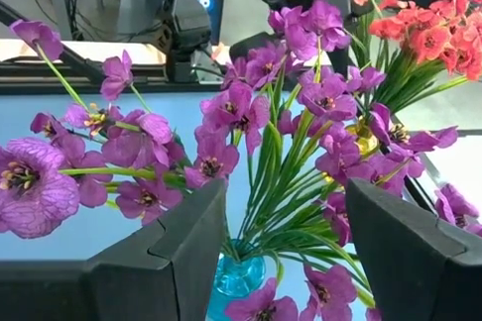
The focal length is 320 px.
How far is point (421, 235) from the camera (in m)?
0.067
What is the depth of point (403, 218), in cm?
7.5
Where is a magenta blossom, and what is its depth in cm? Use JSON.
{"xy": [334, 292], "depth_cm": 15.9}
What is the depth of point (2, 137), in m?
0.486
